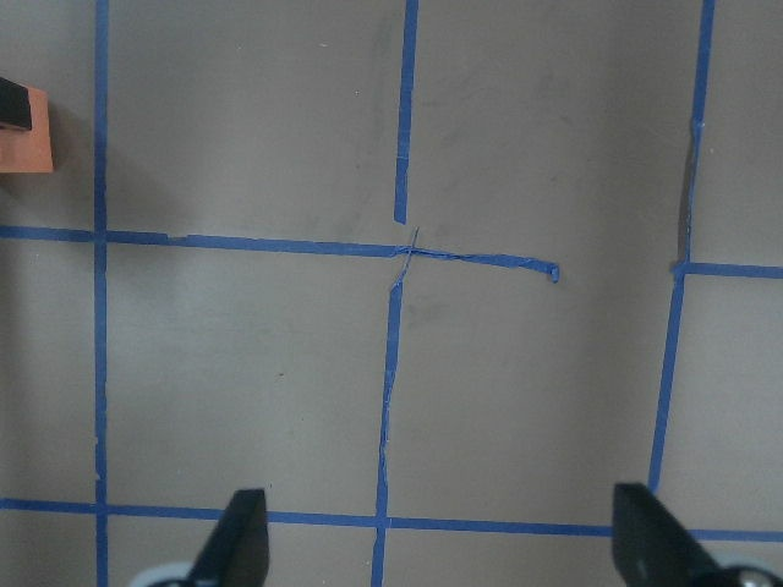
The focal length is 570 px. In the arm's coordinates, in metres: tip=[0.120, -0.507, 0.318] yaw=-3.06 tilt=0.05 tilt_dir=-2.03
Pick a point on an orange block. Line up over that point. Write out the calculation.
Orange block: at (26, 149)
Where the gripper would land: (402, 340)
Error right in the image ~ -0.274 m
Error up in the image ~ 0.156 m
Image right, in the arm's axes = (cos(yaw), sin(yaw)) = (cos(-3.06), sin(-3.06)) = (-0.997, -0.082)
Image up, in the arm's axes = (-sin(yaw), cos(yaw)) = (0.082, -0.997)
Move = error right * image right + error up * image up = -0.274 * (-0.997, -0.082) + 0.156 * (0.082, -0.997) = (0.286, -0.133) m
Target = tip + move = (0.120, -0.507) + (0.286, -0.133) = (0.406, -0.640) m
Length of the move = sqrt(0.286**2 + (-0.133)**2) = 0.315 m
Lined up before moving (within 0.02 m)? 0.315 >= 0.02, so no
